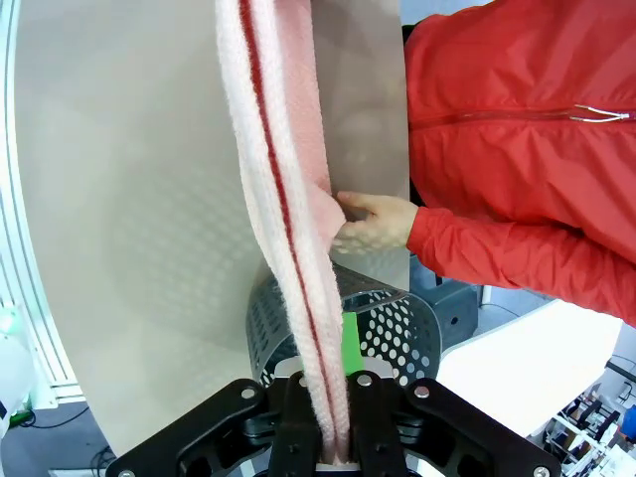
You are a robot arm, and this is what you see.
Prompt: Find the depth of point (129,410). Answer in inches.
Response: 19.8 in

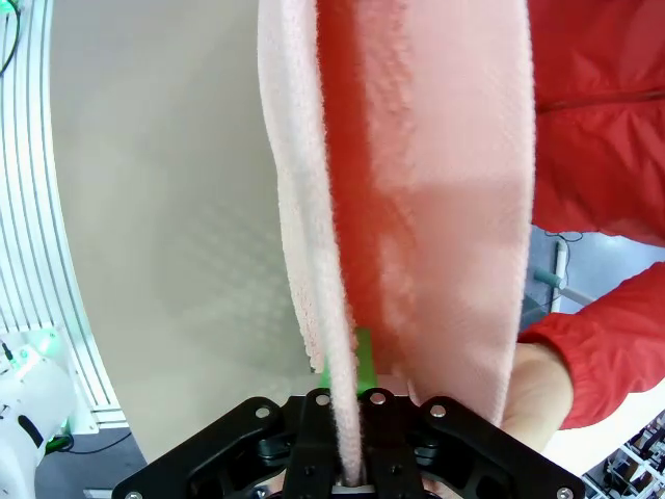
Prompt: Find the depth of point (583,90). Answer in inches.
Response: 13.2 in

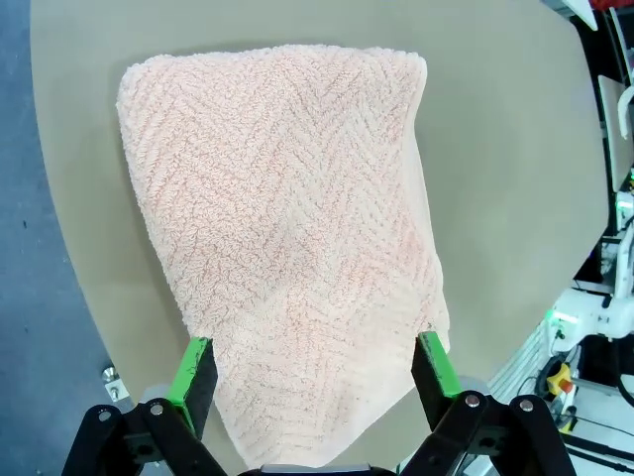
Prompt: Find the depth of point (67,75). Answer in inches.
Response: 6.5 in

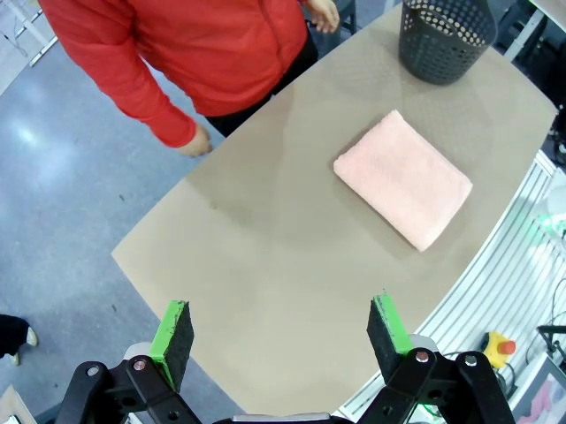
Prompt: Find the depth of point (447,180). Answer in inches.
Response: 24.2 in

